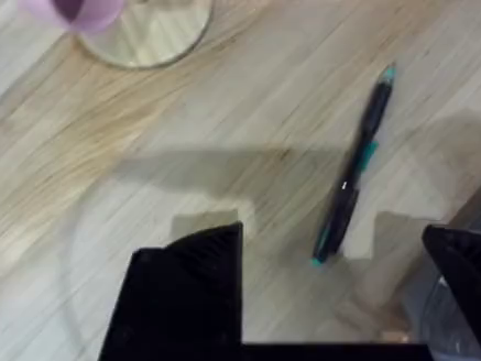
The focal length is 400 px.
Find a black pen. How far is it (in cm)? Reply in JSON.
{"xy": [346, 194], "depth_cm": 27.3}
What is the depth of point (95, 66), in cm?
28.5
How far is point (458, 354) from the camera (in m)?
0.224
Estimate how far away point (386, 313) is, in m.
0.275
